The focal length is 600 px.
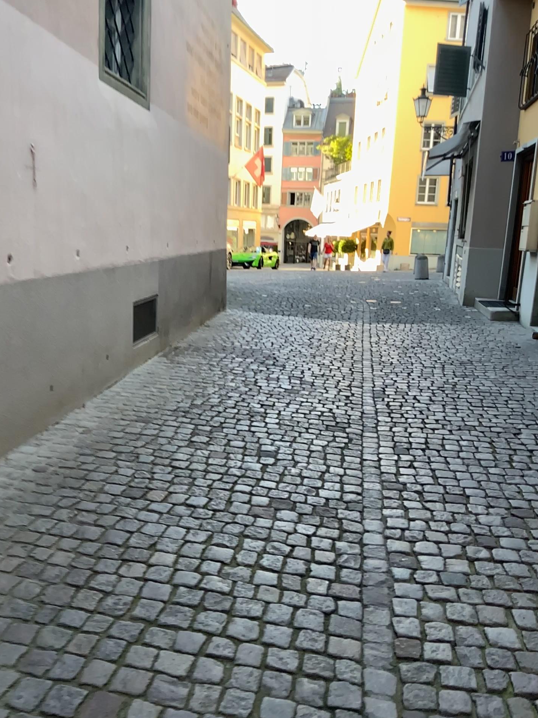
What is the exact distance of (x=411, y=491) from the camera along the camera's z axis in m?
2.98

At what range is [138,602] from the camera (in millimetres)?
1978

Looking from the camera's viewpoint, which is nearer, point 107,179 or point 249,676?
point 249,676

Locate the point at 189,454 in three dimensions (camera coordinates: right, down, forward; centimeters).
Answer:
(-43, 52, 327)

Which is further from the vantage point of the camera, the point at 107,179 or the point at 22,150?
the point at 107,179

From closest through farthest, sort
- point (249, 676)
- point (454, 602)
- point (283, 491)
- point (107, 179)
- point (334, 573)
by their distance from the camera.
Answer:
point (249, 676) < point (454, 602) < point (334, 573) < point (283, 491) < point (107, 179)

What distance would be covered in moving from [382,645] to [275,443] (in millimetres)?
1745

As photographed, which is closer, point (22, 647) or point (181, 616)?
point (22, 647)

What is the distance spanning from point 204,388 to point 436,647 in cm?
293

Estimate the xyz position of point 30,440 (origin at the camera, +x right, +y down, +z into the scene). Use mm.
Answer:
(-1295, 442, 3282)

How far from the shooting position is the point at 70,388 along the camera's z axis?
12.4 feet

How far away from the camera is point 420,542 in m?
2.48

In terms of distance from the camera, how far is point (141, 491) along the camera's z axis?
109 inches

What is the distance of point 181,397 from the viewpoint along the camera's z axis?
4.27 meters

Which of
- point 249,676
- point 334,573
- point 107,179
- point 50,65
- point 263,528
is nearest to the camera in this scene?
point 249,676

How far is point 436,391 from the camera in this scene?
4.75 meters

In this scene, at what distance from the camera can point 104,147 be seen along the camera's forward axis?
13.6ft

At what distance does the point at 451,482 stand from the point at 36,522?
1.98 meters

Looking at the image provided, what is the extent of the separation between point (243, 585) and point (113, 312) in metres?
2.94

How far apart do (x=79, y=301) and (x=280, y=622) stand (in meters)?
2.60

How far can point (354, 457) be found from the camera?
3.41 meters

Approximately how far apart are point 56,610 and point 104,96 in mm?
3488

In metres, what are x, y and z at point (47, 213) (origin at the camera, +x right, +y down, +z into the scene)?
(-1.21, -0.80, 3.29)
